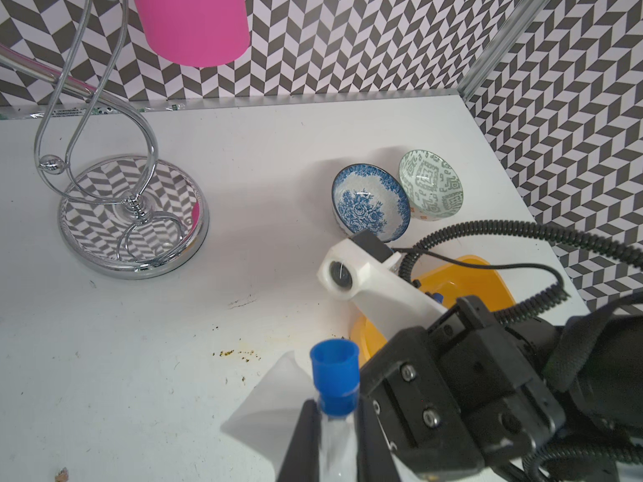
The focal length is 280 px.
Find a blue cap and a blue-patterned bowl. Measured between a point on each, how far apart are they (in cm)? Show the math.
Blue cap: at (335, 354), depth ≈ 8.6 cm
Blue-patterned bowl: at (368, 196), depth ≈ 44.7 cm
Offset across the image ≈ 12.8 cm
Depth offset = 44.7 − 8.6 = 36.1 cm
Distance = √(offset across the image² + depth offset²) = √(12.8² + 36.1²) = 38.3 cm
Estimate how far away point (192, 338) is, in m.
0.315
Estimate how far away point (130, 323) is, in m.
0.303
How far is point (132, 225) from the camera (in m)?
0.326
